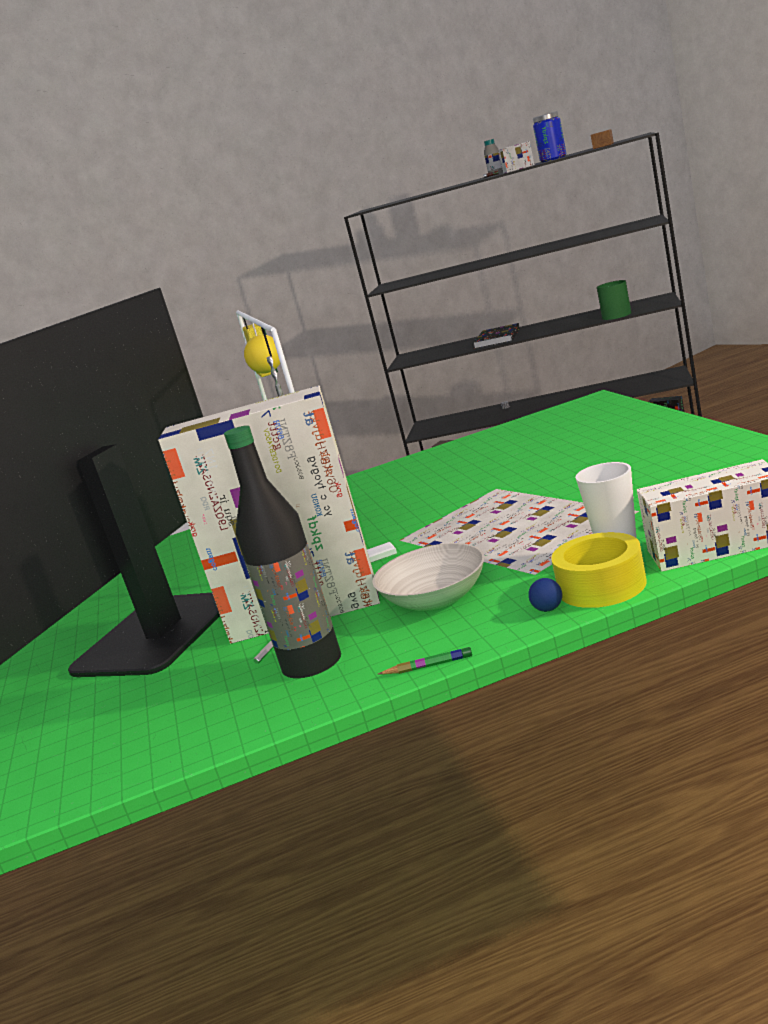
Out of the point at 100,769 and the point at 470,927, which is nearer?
the point at 100,769

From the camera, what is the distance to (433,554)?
1280mm

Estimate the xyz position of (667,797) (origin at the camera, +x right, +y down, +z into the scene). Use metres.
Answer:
(0.552, 0.556, 1.834)

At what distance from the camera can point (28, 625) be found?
1.138 metres

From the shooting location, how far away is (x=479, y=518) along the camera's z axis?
4.773 feet

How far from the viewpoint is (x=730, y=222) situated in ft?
15.100

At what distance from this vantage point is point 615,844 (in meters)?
1.752

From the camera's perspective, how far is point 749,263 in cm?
460.7

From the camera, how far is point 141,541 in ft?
4.266

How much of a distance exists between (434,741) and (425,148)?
2550 mm

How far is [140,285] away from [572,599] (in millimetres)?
2528

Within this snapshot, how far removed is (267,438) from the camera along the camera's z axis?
1176 mm

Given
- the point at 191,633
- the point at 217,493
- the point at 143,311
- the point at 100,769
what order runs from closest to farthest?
1. the point at 100,769
2. the point at 217,493
3. the point at 191,633
4. the point at 143,311

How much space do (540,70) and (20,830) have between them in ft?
12.985

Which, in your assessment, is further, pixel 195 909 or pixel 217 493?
pixel 195 909

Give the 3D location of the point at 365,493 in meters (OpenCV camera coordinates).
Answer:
(-0.034, -0.034, 1.721)

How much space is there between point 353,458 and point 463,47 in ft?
5.676

